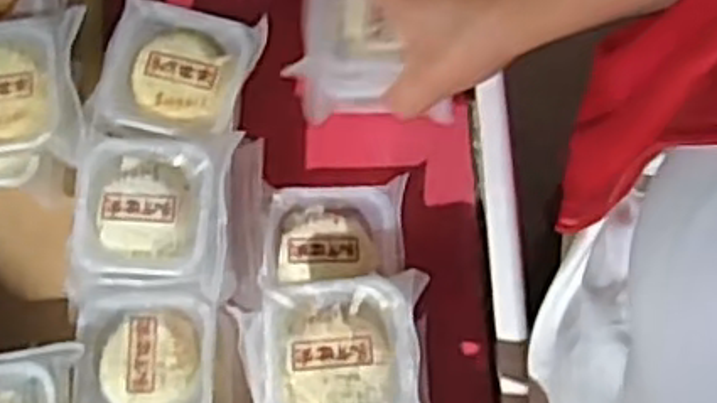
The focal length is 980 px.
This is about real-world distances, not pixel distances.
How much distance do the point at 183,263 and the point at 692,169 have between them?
1.173 ft

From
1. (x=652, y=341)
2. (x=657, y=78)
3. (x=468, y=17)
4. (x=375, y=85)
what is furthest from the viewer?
(x=375, y=85)

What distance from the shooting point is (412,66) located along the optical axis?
0.545 meters

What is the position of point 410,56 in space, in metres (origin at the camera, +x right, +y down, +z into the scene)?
(0.029, -0.080, 0.543)

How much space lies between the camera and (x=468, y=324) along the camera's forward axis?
2.016 feet

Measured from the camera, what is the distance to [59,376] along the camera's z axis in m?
0.543

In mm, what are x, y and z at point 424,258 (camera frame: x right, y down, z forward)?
(41, 36, 614)

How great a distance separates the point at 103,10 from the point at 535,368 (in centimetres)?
37.1

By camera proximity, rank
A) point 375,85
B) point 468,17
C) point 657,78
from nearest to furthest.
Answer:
point 657,78 < point 468,17 < point 375,85

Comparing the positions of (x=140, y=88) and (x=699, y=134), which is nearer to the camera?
(x=699, y=134)

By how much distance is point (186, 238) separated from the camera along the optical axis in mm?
565

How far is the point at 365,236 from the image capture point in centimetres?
60.2

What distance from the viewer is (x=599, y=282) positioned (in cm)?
47.9

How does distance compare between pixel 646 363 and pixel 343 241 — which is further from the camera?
pixel 343 241

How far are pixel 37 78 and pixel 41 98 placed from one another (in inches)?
0.47

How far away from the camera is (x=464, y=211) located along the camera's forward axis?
625 millimetres

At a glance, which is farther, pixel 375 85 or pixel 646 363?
pixel 375 85

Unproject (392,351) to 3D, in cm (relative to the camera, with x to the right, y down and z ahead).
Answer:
(1.8, 8.0, 51.8)

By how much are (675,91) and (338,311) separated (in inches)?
8.67

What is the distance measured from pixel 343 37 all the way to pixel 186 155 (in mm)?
115

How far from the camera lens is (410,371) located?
513 millimetres

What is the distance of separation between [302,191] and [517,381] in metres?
0.173

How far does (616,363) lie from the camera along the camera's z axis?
0.440m
